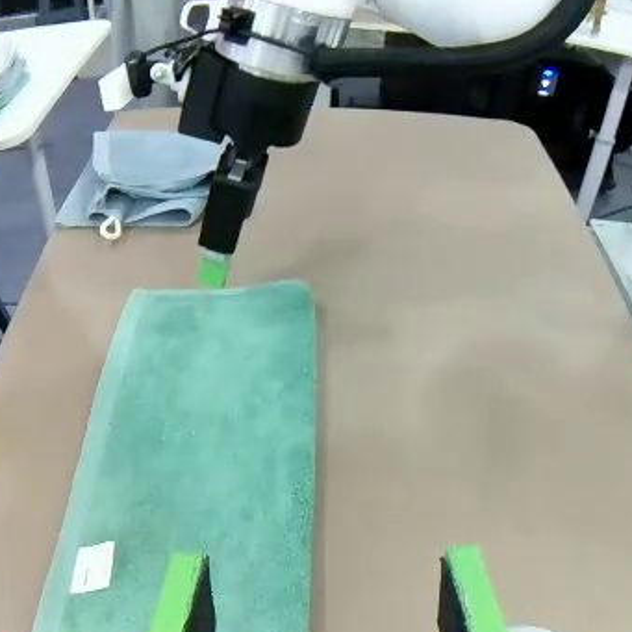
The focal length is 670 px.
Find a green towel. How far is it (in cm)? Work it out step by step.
Position in the image: (199, 453)
Endpoints: (76, 471), (313, 483)
Size in pixels = √((313 - 76)² + (483 - 471)²) = 237 px
Real size ≈ 17.5 cm
Depth = focal length · real size / size in pixels = 670 · 17.5 / 237 = 49.5 cm
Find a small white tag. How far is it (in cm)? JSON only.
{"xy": [95, 560], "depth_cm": 42.4}
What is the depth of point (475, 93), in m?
1.877
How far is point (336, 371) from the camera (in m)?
0.553
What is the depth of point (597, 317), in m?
0.620
